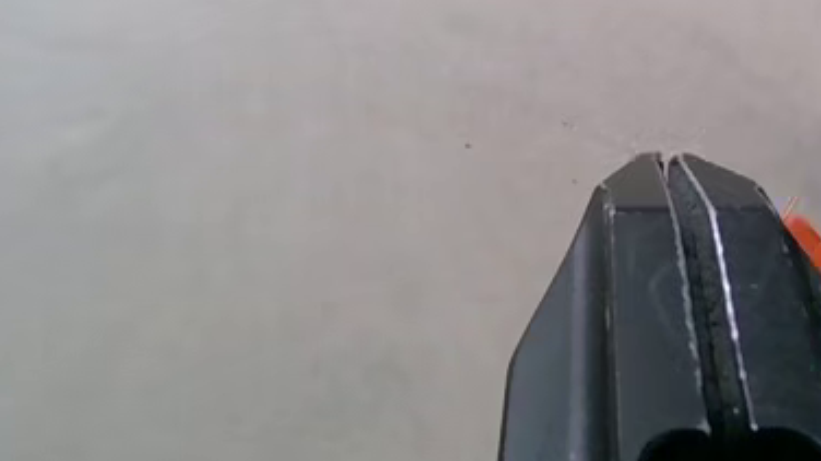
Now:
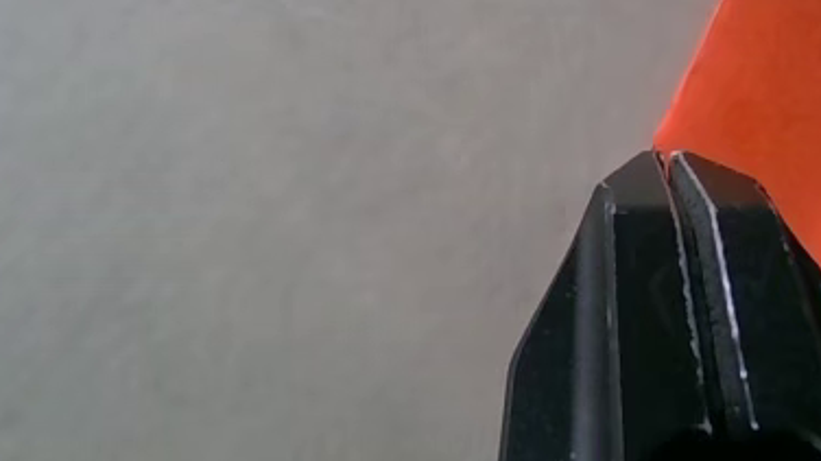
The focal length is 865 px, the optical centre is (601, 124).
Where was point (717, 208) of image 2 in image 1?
on the gripper
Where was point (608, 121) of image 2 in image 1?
hidden
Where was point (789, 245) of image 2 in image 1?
on the gripper
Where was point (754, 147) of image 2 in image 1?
hidden
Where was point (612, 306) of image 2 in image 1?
on the gripper
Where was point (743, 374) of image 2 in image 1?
on the gripper
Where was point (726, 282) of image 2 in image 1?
on the gripper
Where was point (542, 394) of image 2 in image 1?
on the gripper
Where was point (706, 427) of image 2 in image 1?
on the gripper
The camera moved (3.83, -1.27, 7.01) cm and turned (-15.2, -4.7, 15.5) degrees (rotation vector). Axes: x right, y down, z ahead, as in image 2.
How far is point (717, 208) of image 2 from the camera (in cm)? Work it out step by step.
In image 1: it moves with the camera, so can't triangulate
Depth by eye ≈ 7.4 cm
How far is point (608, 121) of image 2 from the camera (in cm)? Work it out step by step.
In image 1: hidden, so can't triangulate
Depth by eye ≈ 10.9 cm
